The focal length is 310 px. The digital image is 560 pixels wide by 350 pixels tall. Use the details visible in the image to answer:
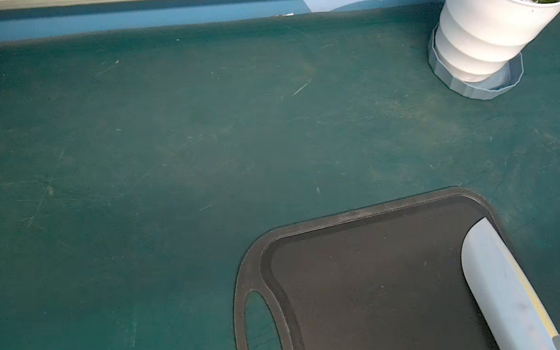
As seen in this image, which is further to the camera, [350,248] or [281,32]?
[281,32]

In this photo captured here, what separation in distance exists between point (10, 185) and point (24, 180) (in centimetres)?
1.3

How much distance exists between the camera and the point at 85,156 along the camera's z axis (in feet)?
1.107

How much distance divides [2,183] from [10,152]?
3.2 centimetres

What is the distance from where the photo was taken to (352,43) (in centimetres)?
44.0

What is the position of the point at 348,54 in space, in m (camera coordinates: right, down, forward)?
(0.091, -0.146, 0.430)

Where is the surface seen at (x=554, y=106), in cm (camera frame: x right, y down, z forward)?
(37.4, -8.6, 42.1)

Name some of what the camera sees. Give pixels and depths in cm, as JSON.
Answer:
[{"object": "mat", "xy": [380, 319], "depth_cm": 28.2}, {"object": "pot", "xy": [488, 25], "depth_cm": 35.1}]

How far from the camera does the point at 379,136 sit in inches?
14.83

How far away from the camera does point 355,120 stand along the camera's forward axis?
1.260ft

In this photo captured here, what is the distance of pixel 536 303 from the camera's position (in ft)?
0.916

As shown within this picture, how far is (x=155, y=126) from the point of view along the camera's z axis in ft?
1.179

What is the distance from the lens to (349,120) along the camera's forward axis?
0.383 metres

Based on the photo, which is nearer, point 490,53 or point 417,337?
point 417,337

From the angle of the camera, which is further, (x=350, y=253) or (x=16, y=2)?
(x=16, y=2)

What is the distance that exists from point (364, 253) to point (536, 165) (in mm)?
257

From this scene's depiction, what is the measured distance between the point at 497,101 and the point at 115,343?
1.677ft

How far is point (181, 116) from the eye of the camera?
367 millimetres
